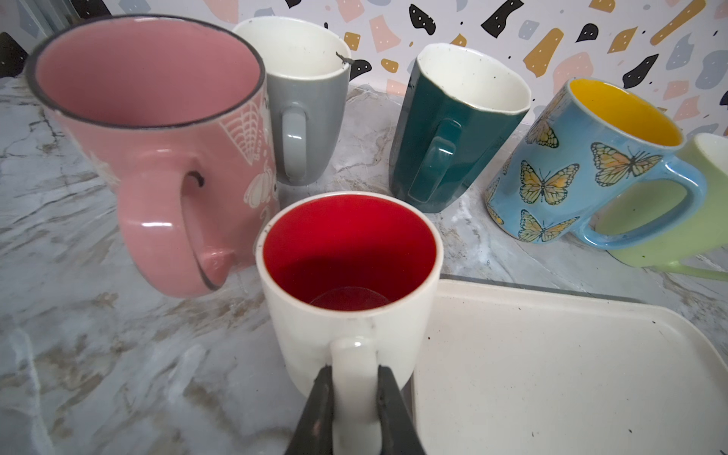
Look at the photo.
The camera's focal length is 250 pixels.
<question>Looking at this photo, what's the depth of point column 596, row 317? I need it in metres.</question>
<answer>0.224 metres.</answer>
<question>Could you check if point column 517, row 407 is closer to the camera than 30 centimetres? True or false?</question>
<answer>True.</answer>
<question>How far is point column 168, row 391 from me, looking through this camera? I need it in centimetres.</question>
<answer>14.8 centimetres.</answer>
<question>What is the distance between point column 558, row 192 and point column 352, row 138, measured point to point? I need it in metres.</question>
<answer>0.206 metres.</answer>
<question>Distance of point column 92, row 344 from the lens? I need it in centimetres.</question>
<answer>15.3 centimetres.</answer>
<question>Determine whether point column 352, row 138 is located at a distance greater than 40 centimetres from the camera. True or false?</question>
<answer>False.</answer>
